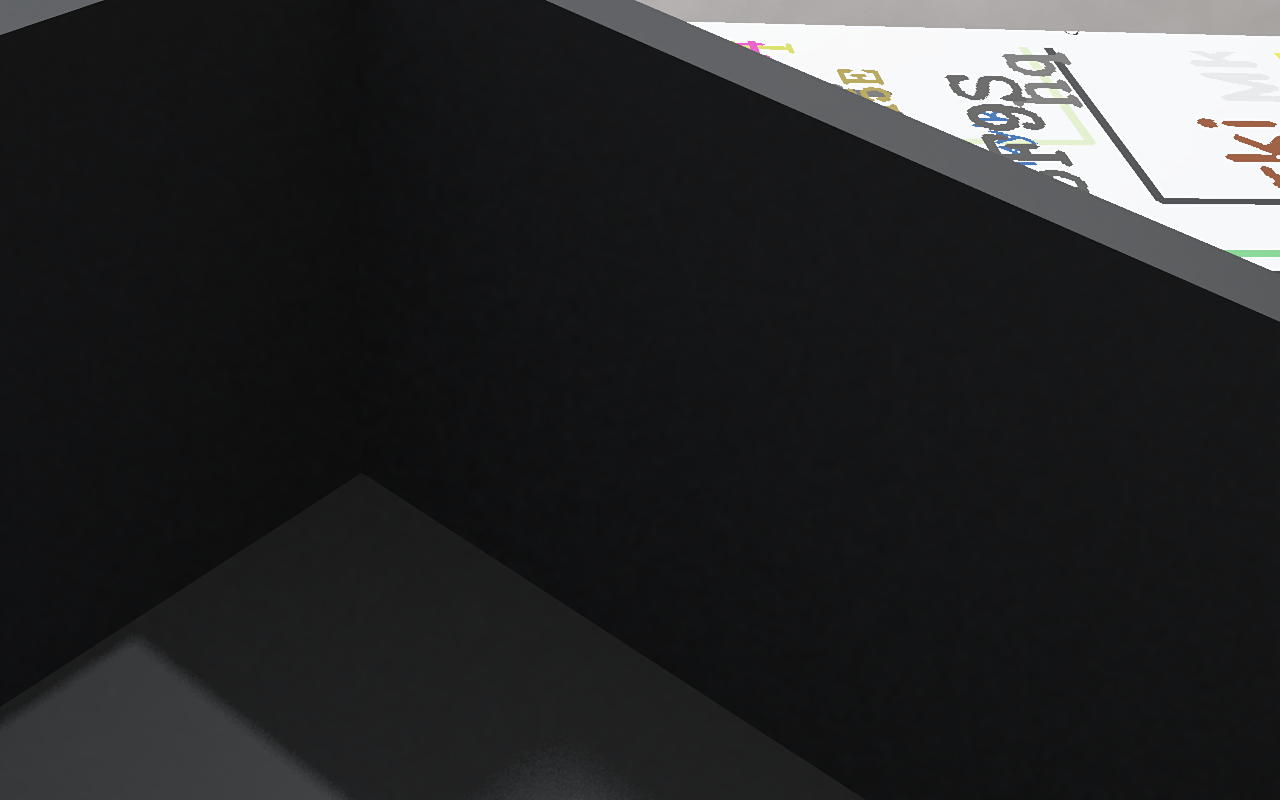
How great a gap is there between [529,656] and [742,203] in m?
0.103

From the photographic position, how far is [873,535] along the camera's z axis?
246 mm

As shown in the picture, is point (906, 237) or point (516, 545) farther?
point (516, 545)

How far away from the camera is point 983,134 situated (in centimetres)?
47.6

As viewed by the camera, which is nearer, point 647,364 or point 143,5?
point 143,5

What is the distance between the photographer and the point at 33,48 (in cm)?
22.0

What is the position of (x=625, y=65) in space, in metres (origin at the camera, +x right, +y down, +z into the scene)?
(-0.002, -0.049, 0.235)

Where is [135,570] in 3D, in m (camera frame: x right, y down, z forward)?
(-0.089, 0.030, 0.286)

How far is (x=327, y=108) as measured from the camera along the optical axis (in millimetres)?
272

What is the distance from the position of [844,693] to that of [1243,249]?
9.15 inches

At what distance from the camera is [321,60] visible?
0.266 m

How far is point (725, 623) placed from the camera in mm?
278

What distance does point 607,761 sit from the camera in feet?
0.909

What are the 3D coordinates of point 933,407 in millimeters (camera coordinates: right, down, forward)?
(41, 1, 228)

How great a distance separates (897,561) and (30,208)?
0.137 m

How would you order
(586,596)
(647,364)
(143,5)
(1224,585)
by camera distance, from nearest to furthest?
1. (1224,585)
2. (143,5)
3. (647,364)
4. (586,596)

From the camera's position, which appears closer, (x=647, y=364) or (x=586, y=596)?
(x=647, y=364)

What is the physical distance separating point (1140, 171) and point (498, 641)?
0.265 metres

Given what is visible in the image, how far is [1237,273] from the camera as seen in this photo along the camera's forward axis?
19.7 centimetres

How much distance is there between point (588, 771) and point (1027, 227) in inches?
4.89

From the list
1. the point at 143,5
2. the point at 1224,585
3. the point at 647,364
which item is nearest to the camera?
the point at 1224,585

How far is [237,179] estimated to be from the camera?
0.861ft

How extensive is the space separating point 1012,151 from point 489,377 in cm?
23.6
